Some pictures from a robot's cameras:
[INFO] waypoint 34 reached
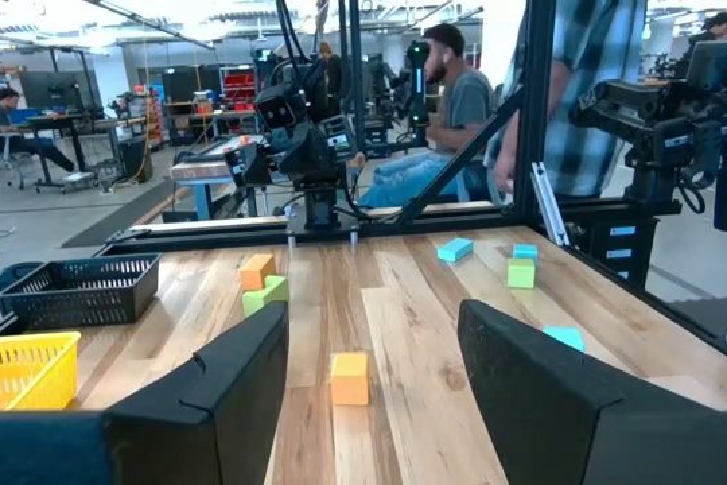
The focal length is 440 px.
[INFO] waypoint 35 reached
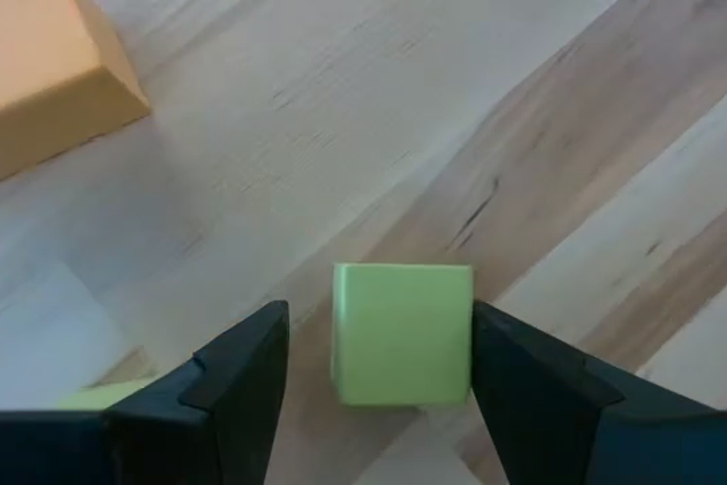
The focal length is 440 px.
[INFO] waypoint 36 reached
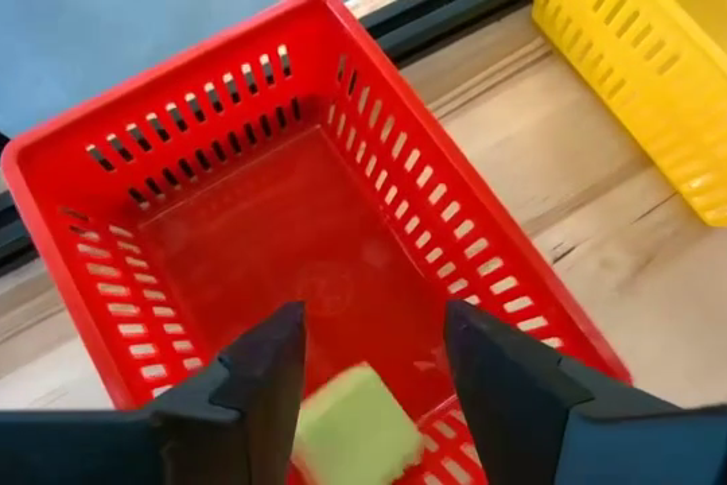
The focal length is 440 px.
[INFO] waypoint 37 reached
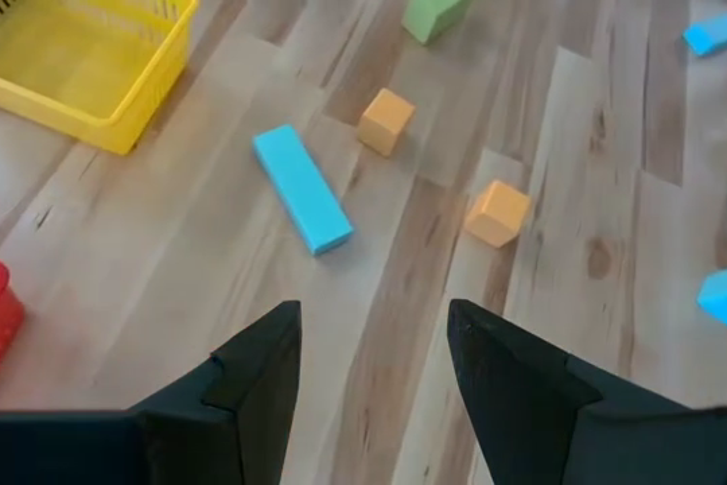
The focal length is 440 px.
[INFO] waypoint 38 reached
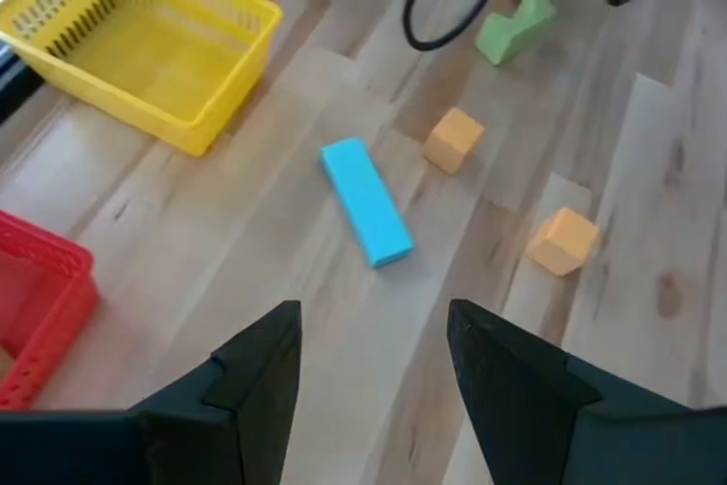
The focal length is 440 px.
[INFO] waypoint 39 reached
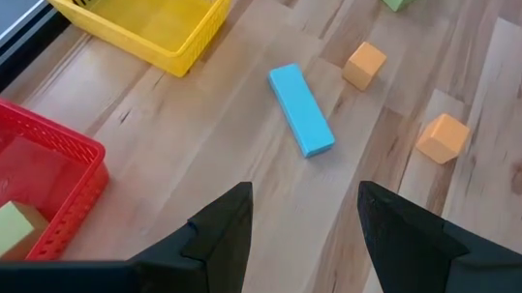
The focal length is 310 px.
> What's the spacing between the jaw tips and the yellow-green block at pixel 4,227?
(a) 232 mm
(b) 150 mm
(a) 232 mm
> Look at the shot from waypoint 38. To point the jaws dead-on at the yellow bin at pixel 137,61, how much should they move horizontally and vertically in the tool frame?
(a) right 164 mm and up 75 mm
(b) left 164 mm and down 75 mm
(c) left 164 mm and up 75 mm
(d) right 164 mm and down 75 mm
(c) left 164 mm and up 75 mm
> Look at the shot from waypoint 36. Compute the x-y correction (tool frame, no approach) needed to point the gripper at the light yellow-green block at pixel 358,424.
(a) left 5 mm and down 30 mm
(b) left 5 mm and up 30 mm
(a) left 5 mm and down 30 mm
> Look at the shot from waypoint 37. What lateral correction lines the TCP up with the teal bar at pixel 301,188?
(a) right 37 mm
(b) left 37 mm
(b) left 37 mm
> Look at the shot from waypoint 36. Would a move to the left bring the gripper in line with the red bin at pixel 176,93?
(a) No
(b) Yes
(b) Yes
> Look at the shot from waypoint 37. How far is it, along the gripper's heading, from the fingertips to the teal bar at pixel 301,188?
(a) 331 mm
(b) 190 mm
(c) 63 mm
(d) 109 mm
(b) 190 mm
